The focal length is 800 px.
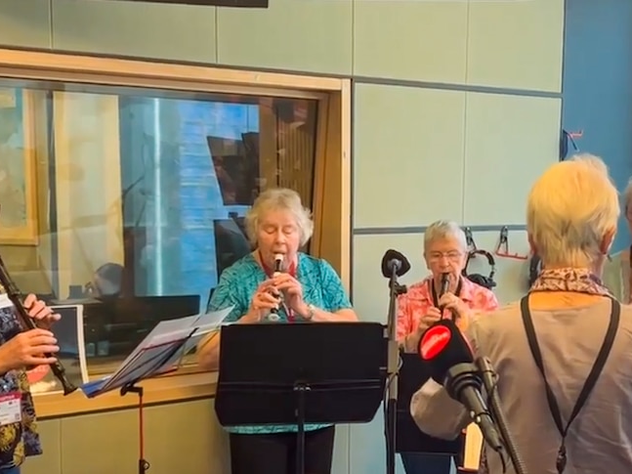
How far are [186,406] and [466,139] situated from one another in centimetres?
182

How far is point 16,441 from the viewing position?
7.08ft

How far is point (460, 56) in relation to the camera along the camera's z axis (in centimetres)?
378

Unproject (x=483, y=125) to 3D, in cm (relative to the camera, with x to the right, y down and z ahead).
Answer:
(81, -54, 390)

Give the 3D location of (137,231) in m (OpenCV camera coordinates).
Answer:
(-0.72, -0.02, 3.23)

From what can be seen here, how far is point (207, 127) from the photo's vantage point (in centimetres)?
336

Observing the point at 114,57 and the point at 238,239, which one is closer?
the point at 114,57

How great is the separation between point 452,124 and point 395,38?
51 centimetres

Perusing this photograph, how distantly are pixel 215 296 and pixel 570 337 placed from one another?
5.37 ft

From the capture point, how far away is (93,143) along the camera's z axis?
10.2ft

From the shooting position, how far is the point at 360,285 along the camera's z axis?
11.7 feet

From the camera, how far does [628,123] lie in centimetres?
450

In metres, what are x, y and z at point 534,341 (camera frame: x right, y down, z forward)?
(0.42, 0.20, 1.55)

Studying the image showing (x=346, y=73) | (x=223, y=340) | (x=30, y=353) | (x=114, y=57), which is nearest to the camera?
(x=30, y=353)

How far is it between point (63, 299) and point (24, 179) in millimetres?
481

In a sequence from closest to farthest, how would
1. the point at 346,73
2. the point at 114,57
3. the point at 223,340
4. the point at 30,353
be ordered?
the point at 30,353
the point at 223,340
the point at 114,57
the point at 346,73

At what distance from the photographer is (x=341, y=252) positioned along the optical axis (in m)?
3.49

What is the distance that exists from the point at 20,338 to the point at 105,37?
133 cm

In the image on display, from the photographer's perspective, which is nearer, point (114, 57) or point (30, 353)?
point (30, 353)

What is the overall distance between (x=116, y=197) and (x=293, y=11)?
105cm

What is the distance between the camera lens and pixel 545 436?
1.55 metres

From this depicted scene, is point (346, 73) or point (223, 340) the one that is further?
point (346, 73)

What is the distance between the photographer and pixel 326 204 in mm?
3566
